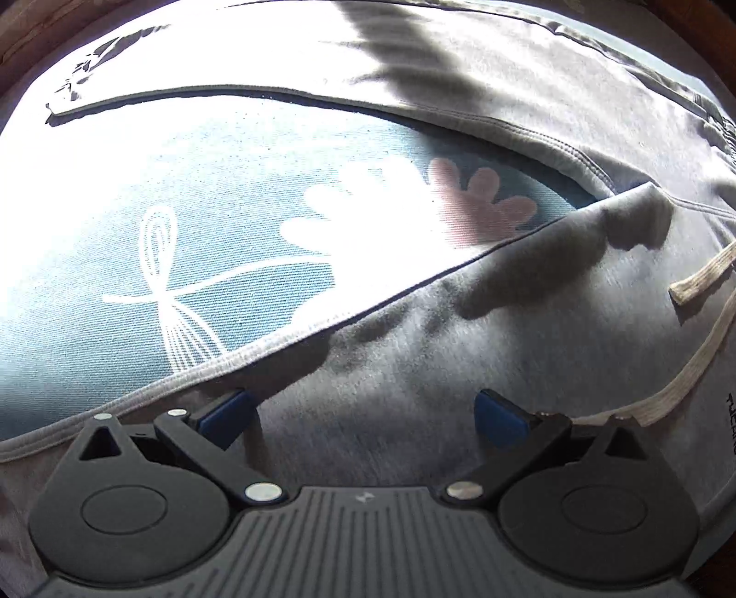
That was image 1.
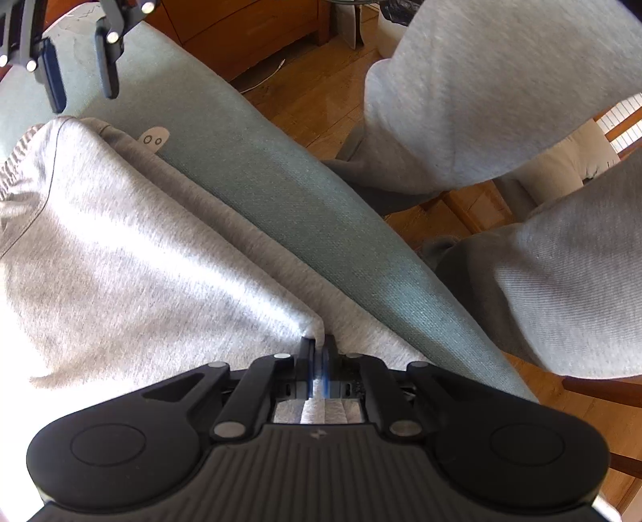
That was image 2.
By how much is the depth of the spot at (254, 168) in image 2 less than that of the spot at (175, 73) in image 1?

5.9 cm

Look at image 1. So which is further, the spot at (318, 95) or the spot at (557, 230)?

the spot at (318, 95)

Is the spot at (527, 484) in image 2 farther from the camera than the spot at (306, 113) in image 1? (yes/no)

no

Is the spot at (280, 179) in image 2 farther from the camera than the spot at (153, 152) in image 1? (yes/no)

no

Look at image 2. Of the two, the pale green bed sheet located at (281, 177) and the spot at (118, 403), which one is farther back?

the pale green bed sheet located at (281, 177)

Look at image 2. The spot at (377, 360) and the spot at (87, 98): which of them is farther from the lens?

the spot at (87, 98)

